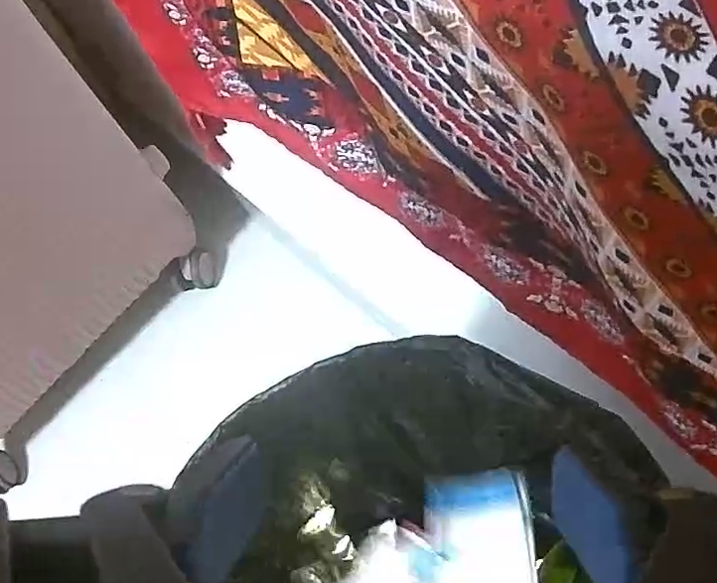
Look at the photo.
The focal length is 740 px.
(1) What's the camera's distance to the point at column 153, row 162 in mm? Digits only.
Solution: 862
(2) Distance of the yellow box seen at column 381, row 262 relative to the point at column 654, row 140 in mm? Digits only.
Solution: not in frame
